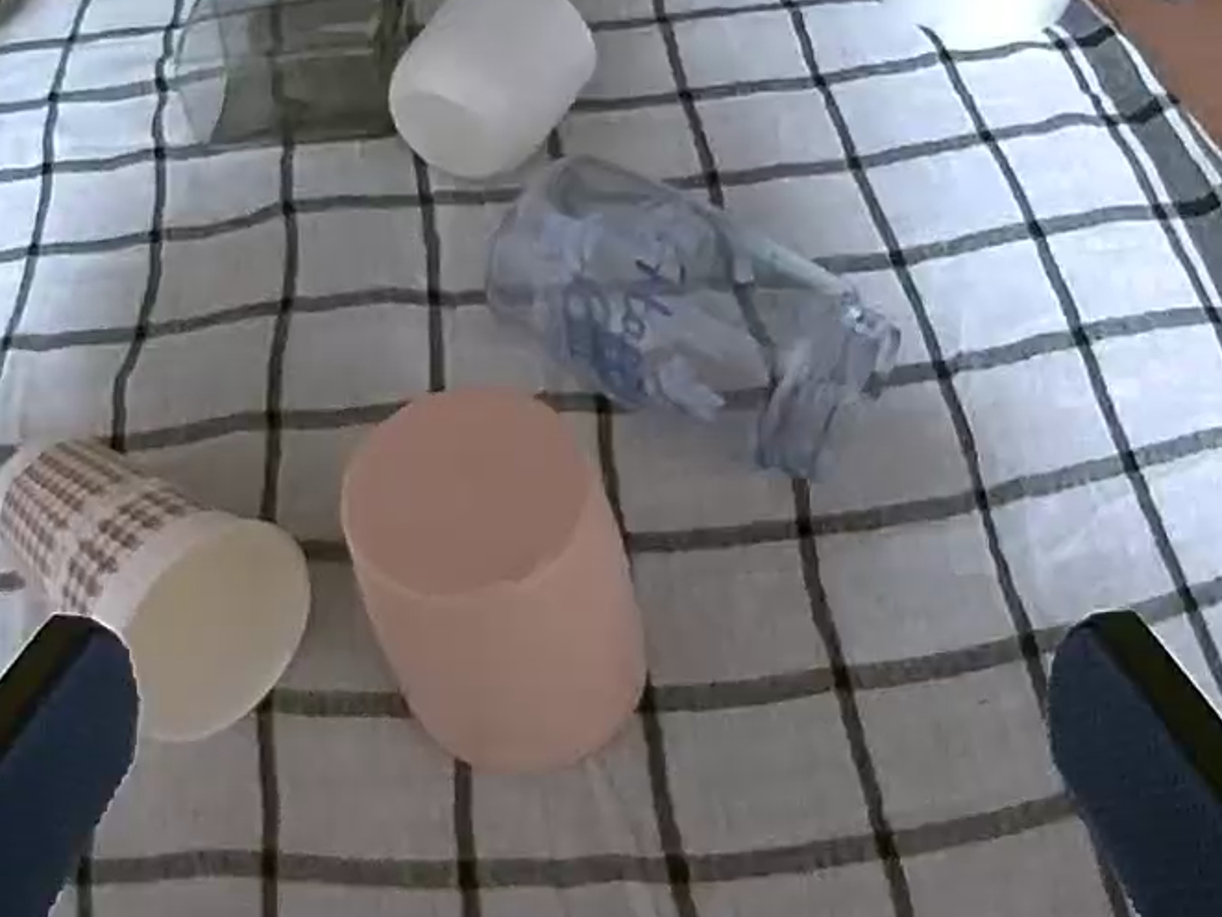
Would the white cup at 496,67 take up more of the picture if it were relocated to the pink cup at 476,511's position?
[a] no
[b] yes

b

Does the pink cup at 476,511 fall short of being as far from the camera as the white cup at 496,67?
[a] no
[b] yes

b

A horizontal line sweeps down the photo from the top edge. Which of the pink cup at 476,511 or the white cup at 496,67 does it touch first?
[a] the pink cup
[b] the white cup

b

